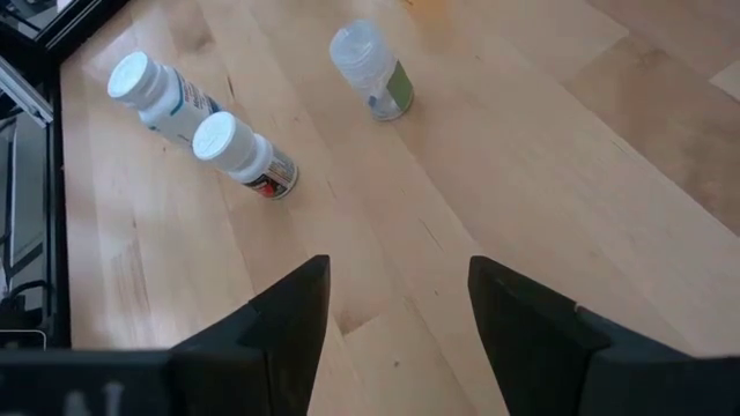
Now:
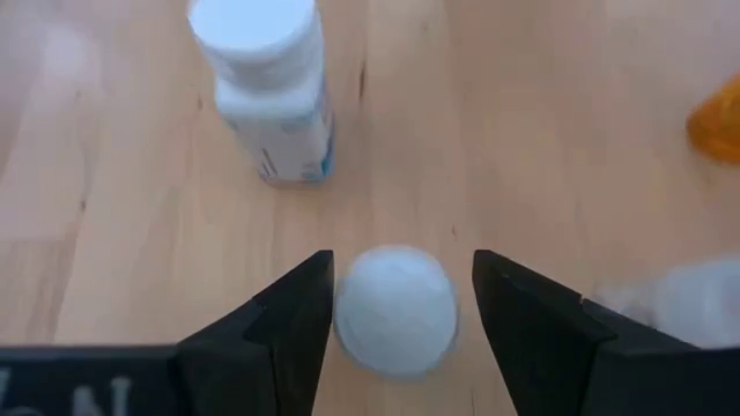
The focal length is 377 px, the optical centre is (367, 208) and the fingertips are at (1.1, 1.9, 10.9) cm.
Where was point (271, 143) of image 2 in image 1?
[176, 128]
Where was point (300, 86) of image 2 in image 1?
[164, 94]
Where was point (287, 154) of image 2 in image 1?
[187, 129]
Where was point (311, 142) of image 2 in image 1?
[193, 115]
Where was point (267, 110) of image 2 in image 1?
[158, 111]
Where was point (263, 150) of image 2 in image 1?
[179, 136]
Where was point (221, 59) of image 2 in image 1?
[127, 100]
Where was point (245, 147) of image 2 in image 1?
[167, 137]
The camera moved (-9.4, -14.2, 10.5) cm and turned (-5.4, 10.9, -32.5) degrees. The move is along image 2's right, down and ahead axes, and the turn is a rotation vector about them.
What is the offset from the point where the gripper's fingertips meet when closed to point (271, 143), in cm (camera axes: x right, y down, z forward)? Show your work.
Same point in image 1: (176, 128)
Lens distortion: small
Without the rotation = (176, 128) rotated by (5.4, -10.9, 32.5) degrees = (168, -46)
Parallax in y = -46 − 143 = -189 px
Pixels from centre = -46 − 208 = -254 px
Depth = (focal length × move down − pixels from centre × move ahead) ÷ parallax = (377 × (-14.2) − (-254) × 10.5) ÷ (-189) = (-5353.4 − (-2667)) ÷ (-189) = -2686.4 ÷ (-189) = 14.2 cm
Right of the camera = (x − centre x) × depth ÷ focal length = (271 − 367) × 14.2 ÷ 377 = -3.6 cm
Down from the camera = (y − centre y) × depth ÷ focal length = (143 − 208) × 14.2 ÷ 377 = -2.4 cm
Offset = (right, down, depth) − fingertips = (-3.6, -2.4, 14.2) − (1.1, 1.9, 10.9) = (-4.7, -4.3, 3.3) cm
Would closing now pinch that exact spot? no
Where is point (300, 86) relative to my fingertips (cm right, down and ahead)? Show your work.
Same point in image 1: (164, 94)
Lens distortion: small
Without the rotation = (164, 94) rotated by (5.4, -10.9, 32.5) degrees = (176, -90)
Parallax in y = -90 − 86 = -176 px
Pixels from centre = -90 − 208 = -298 px
Depth = (focal length × move down − pixels from centre × move ahead) ÷ parallax = (377 × (-14.2) − (-298) × 10.5) ÷ (-176) = (-5353.4 − (-3129)) ÷ (-176) = -2224.4 ÷ (-176) = 12.6 cm
Right of the camera = (x − centre x) × depth ÷ focal length = (300 − 367) × 12.6 ÷ 377 = -2.2 cm
Down from the camera = (y − centre y) × depth ÷ focal length = (86 − 208) × 12.6 ÷ 377 = -4.1 cm
Offset = (right, down, depth) − fingertips = (-2.2, -4.1, 12.6) − (1.1, 1.9, 10.9) = (-3.3, -6.0, 1.7) cm
Would closing now pinch that exact spot? no
